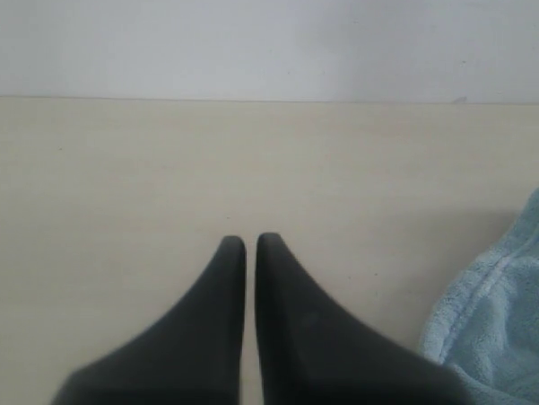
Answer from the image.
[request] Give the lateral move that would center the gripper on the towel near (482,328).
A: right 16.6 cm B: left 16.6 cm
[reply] A
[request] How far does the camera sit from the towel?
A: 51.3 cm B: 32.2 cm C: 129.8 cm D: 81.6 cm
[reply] B
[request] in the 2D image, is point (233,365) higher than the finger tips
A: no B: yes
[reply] A
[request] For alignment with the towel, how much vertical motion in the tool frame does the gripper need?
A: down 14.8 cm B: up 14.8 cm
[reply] A
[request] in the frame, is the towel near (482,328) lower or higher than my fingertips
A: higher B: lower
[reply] B
